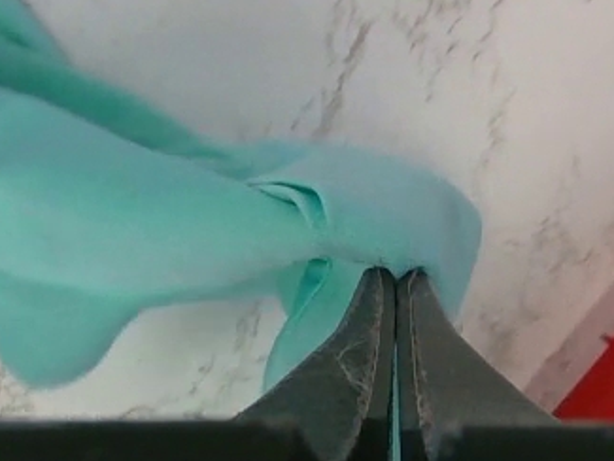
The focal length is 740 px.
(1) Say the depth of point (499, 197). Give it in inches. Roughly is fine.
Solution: 17
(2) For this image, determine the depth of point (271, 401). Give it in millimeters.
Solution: 87
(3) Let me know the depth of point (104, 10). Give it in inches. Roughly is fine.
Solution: 15
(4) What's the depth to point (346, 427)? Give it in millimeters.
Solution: 76
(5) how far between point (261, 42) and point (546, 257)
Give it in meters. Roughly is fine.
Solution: 0.21
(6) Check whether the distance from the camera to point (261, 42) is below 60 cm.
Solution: yep
